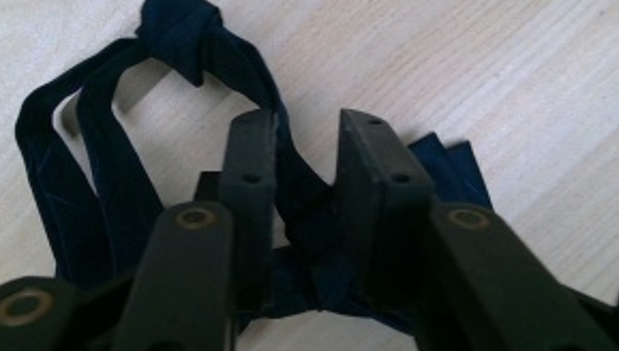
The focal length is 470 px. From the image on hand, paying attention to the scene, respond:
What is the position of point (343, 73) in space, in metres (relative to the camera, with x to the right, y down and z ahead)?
(0.009, -0.028, 0.129)

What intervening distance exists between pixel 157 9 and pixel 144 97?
3.1cm

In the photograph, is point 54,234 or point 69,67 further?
point 69,67

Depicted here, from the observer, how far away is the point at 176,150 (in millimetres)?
126

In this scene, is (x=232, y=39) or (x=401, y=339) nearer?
(x=232, y=39)

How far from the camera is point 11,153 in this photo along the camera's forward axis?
0.399ft

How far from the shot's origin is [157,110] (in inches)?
4.90

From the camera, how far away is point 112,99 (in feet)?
0.396

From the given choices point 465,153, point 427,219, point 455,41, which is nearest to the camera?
point 427,219

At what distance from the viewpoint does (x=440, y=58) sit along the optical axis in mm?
131

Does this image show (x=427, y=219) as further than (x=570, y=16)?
No

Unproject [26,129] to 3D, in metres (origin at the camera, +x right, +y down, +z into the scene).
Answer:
(-0.072, -0.012, 0.112)

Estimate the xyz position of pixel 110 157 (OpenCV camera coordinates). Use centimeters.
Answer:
(-4.5, -0.4, 10.1)

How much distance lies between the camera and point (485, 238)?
7.3 centimetres

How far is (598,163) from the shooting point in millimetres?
137

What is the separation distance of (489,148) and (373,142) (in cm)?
5.8

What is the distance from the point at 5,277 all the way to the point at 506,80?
150 millimetres

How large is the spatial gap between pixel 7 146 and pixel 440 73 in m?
0.121

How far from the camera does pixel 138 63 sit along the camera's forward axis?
0.121 metres

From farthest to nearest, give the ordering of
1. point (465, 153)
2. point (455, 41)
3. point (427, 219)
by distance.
point (455, 41), point (465, 153), point (427, 219)

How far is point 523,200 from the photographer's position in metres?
0.136

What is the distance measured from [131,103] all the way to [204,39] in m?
0.036
